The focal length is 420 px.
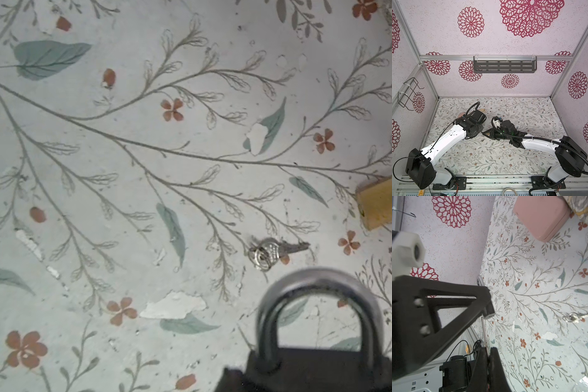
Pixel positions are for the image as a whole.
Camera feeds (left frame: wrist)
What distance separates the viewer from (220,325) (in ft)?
0.85

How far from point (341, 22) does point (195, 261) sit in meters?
0.15

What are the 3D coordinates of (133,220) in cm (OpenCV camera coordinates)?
(-2.9, 1.1, 24.4)

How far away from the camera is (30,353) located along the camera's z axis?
255 millimetres

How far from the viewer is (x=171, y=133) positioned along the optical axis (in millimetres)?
236

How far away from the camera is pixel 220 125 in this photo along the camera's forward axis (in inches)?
9.28

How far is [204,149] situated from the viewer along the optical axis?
238mm

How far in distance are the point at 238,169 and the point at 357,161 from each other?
0.07 metres

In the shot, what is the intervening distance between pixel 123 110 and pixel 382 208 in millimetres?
153

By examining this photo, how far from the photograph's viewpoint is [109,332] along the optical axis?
0.837ft

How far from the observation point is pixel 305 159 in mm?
241

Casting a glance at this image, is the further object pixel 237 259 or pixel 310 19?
pixel 237 259

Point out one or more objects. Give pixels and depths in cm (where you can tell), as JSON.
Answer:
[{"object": "ring", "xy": [273, 250]}, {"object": "small brass padlock", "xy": [385, 201], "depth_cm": 23.8}, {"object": "floral mat", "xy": [16, 103], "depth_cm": 23.1}]

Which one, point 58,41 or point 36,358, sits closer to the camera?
point 58,41

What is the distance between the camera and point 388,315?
0.26m

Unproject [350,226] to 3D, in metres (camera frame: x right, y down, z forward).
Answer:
(0.095, 0.018, 0.251)
